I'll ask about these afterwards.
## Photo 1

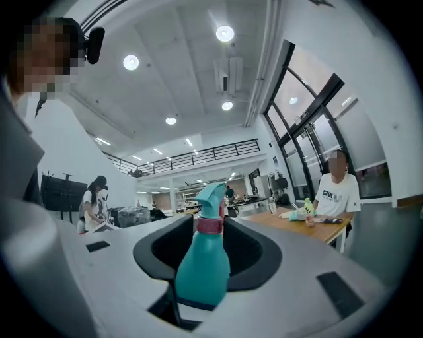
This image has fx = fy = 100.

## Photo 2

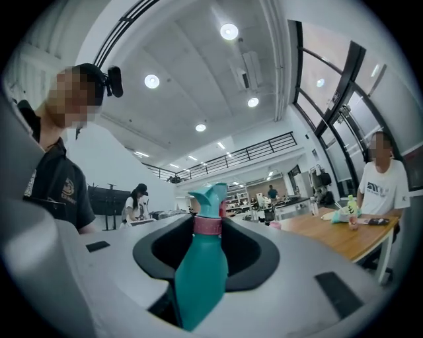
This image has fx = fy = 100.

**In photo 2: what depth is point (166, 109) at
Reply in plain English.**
Seen from the camera, point (166, 109) lies at a depth of 3.5 m.

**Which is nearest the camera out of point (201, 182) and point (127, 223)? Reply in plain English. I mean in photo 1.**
Of point (201, 182) and point (127, 223), the shallower in depth is point (127, 223).

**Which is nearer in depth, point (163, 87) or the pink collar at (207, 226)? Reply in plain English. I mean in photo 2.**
In the depth comparison of point (163, 87) and the pink collar at (207, 226), the closer one is the pink collar at (207, 226).

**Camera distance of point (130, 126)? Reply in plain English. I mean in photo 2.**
The z-distance from the camera to point (130, 126) is 3.7 m.

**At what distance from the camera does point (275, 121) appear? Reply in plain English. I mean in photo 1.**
The estimated depth of point (275, 121) from the camera is 3.4 m.

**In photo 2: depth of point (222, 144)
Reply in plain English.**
By my estimate, point (222, 144) is 5.2 m from the camera.

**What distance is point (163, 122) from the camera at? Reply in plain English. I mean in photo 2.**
The depth of point (163, 122) is 3.9 m.

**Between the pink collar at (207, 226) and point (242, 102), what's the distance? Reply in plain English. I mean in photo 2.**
A string stretched from the pink collar at (207, 226) to point (242, 102) would measure 4.6 m.

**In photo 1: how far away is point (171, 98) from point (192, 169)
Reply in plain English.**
The actual distance between point (192, 169) and point (171, 98) is close to 3.2 m.

